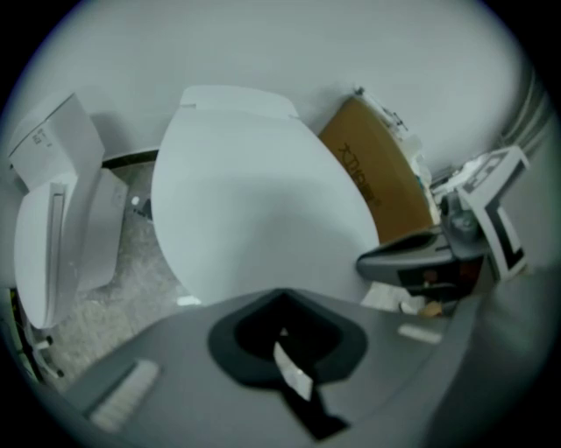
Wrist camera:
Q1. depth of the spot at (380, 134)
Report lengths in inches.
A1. Around 16 in

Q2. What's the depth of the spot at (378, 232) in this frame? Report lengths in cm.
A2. Around 51 cm

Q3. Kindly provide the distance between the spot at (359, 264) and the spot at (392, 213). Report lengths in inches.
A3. Around 19 in

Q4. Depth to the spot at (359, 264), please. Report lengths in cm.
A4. Around 13 cm

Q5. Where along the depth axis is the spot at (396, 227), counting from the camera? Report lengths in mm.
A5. Around 433 mm

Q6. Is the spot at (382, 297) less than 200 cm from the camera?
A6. Yes

